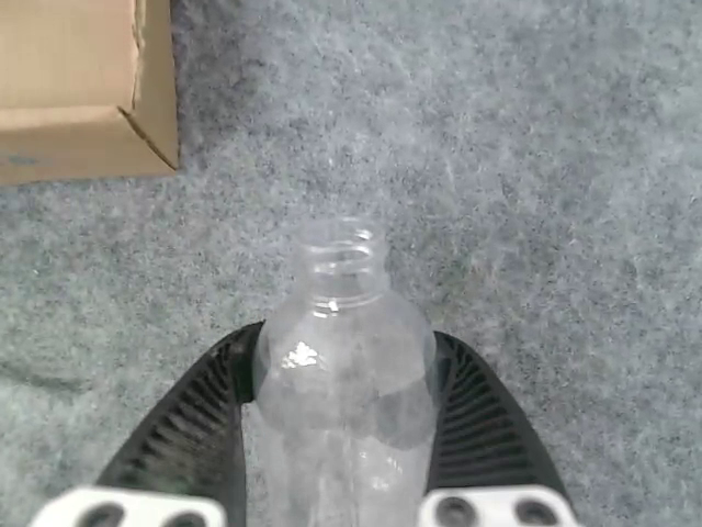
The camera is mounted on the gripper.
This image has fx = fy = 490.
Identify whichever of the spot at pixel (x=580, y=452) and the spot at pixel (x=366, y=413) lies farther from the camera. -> the spot at pixel (x=580, y=452)
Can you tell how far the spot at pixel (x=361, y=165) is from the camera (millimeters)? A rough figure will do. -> 196 millimeters
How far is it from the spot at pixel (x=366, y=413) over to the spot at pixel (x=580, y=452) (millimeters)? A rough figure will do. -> 112 millimeters
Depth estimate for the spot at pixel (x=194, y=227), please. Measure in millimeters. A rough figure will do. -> 186 millimeters
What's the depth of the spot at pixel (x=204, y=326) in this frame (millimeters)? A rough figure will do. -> 182 millimeters
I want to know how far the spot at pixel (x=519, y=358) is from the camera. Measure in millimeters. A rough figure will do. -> 194 millimeters
